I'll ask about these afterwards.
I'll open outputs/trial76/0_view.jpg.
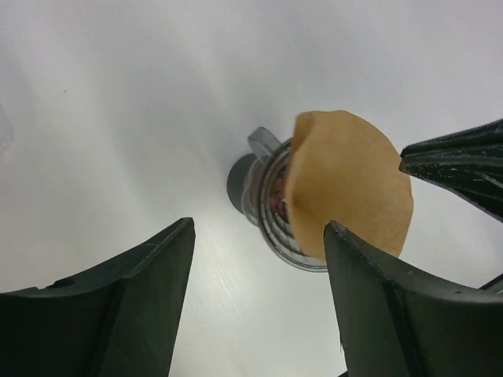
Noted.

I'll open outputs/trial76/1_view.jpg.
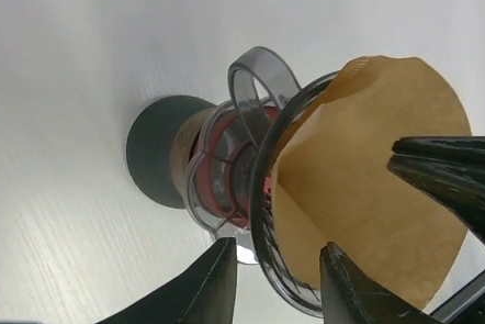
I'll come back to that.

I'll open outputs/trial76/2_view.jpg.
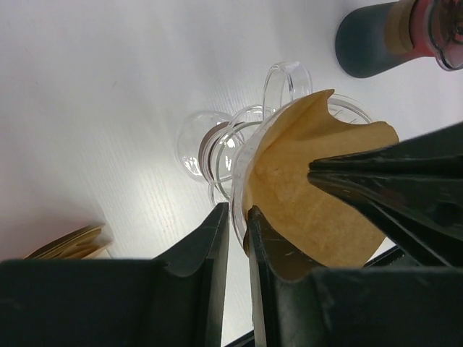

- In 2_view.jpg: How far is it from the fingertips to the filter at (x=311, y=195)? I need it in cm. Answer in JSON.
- {"result_cm": 4.5}
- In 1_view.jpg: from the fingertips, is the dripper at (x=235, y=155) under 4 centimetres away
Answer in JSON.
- {"result": false}
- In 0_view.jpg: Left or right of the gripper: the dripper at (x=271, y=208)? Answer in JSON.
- {"result": "right"}
